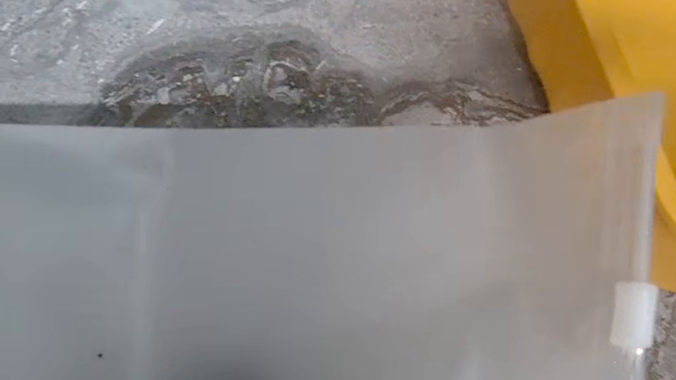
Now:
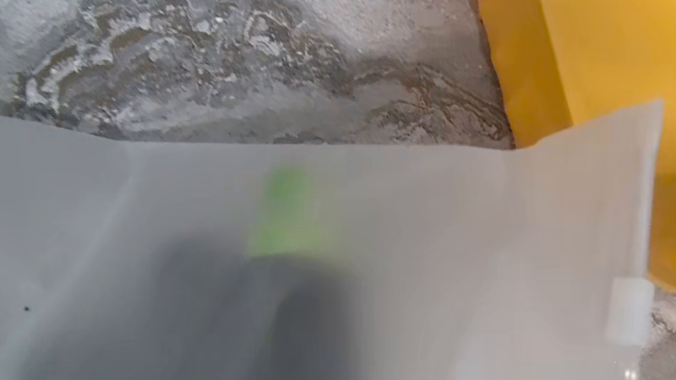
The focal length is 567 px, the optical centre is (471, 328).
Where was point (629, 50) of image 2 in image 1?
out of view
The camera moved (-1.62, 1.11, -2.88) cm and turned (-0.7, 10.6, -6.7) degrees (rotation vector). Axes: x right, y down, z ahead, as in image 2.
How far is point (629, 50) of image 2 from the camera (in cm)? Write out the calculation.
Same point in image 1: out of view, so can't triangulate
Depth by eye ~ 30.6 cm
